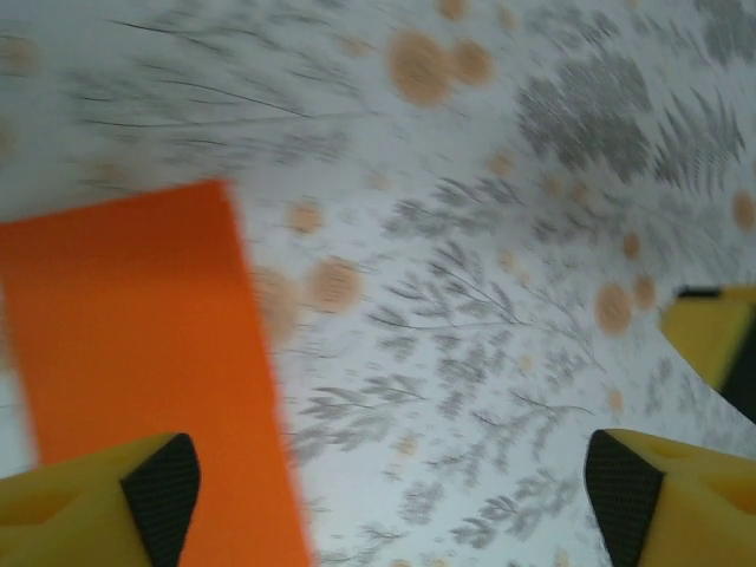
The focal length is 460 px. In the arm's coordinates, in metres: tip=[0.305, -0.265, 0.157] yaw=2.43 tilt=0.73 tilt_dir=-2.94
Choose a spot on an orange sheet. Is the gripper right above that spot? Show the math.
Orange sheet: pixel (132, 312)
Going straight down, the gripper lands at: (247, 387)
Gap right in the image ≈ -0.050 m
Gap up in the image ≈ 0.035 m
Image right, in the arm's axes = (cos(yaw), sin(yaw)) = (cos(2.43), sin(2.43)) = (-0.757, 0.653)
Image up, in the arm's axes = (-sin(yaw), cos(yaw)) = (-0.653, -0.757)
Move = gap right × image right + gap up × image up = -0.050 × (-0.757, 0.653) + 0.035 × (-0.653, -0.757) = (0.015, -0.059) m
Goal = tip + move = (0.305, -0.265) + (0.015, -0.059) = (0.320, -0.324) m
Length of the move = √(0.015² + (-0.059)²) = 0.061 m
Lined up (within 0.02 m)? 0.061 ≥ 0.02, so no
